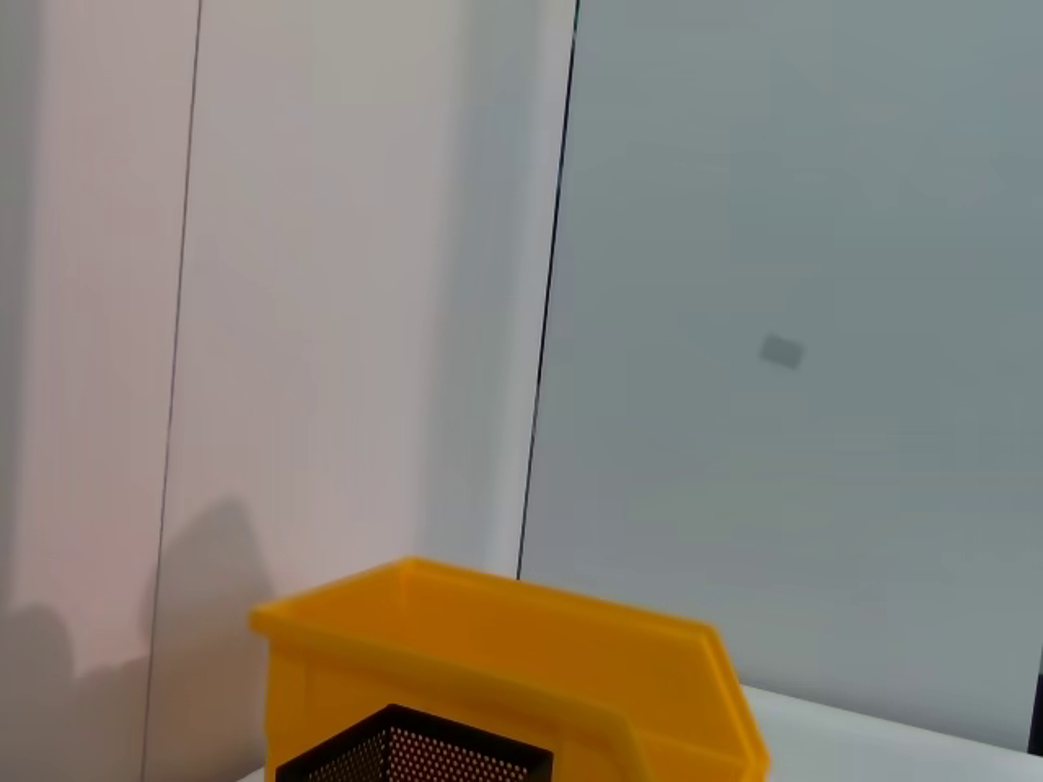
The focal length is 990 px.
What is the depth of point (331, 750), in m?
0.354
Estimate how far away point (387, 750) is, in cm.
38.8
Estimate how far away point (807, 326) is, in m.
0.753
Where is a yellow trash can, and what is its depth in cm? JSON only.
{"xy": [506, 652], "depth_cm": 53.3}
